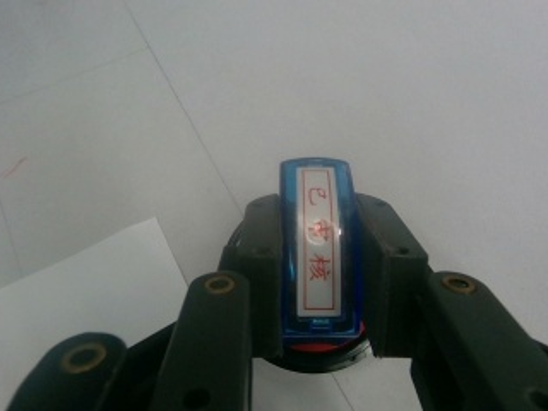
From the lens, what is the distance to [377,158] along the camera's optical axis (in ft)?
0.579

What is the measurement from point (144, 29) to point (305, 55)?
0.091m

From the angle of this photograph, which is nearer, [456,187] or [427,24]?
[456,187]

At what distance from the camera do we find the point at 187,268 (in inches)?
6.13

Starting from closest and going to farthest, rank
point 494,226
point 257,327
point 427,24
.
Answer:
point 257,327
point 494,226
point 427,24

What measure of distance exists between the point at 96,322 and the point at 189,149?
84mm

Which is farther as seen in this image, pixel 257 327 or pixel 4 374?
pixel 4 374

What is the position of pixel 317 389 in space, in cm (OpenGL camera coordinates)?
(1.6, -6.8, -13.7)

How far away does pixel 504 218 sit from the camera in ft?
0.539

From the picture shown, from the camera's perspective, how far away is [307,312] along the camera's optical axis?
89mm

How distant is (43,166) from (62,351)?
0.468ft

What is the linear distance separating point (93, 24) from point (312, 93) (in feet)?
0.426

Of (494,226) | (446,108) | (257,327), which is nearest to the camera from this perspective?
(257,327)

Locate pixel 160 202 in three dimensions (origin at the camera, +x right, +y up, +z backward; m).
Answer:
(-0.051, 0.001, -0.167)

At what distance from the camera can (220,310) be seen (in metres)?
0.064

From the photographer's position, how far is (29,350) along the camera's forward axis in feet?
0.470

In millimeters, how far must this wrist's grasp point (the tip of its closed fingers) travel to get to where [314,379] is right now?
64

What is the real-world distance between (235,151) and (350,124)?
0.191ft

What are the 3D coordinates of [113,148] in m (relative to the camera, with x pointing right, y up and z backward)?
(-0.076, 0.027, -0.178)

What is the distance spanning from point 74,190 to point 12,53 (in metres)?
0.095

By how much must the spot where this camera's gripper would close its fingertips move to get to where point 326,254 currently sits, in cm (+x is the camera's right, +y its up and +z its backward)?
(0.1, -0.6, 2.2)

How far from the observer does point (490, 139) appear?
0.181 metres

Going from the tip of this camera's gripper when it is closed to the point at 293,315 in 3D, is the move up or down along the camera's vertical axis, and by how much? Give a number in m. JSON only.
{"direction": "down", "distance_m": 0.020}

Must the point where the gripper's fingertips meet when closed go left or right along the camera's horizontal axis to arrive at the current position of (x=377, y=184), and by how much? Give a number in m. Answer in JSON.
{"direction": "right", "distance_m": 0.037}

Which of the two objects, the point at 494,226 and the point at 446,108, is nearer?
the point at 494,226

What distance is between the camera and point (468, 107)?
0.620ft

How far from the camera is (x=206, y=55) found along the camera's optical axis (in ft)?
0.658
